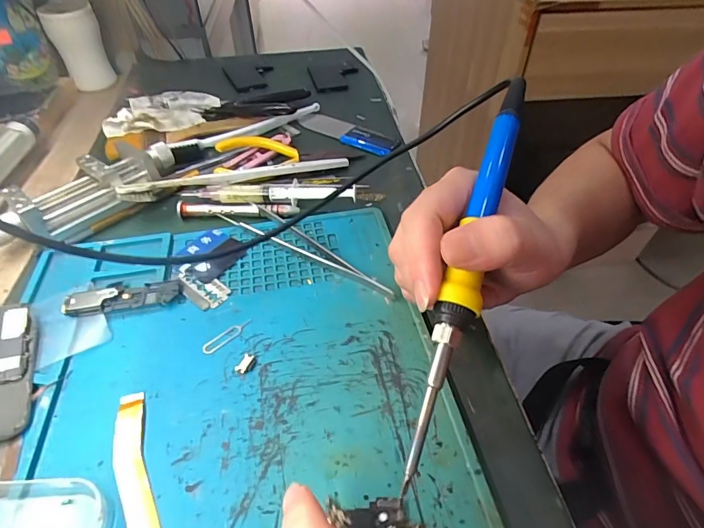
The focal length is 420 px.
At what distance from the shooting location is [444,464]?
0.657 ft

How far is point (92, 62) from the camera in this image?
497mm

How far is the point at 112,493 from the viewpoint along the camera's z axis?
0.632 ft

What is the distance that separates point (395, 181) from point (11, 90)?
42.3cm

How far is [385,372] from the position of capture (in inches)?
9.26

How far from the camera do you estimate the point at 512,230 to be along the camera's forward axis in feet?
0.603

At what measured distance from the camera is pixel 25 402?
0.727ft

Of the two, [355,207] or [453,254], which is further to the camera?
[355,207]

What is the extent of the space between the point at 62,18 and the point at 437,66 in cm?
94.1

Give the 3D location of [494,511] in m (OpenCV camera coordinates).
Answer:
(0.062, 0.108, 0.185)

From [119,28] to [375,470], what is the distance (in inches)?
23.27

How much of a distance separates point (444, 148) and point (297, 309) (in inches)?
37.36

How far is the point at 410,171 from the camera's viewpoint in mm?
373

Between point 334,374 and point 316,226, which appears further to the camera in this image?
point 316,226

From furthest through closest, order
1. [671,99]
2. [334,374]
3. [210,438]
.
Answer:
[671,99], [334,374], [210,438]

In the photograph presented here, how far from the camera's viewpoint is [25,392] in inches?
8.84

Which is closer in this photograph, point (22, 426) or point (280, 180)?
point (22, 426)

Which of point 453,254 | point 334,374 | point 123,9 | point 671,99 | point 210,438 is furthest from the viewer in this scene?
point 123,9

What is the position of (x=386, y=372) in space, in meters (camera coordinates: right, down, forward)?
(0.019, 0.060, 0.235)

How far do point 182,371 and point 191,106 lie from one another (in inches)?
12.76

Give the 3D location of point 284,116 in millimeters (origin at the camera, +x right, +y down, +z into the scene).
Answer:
(-67, -148, 423)

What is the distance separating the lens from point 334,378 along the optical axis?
0.234 meters

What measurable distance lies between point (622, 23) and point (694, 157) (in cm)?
53.6
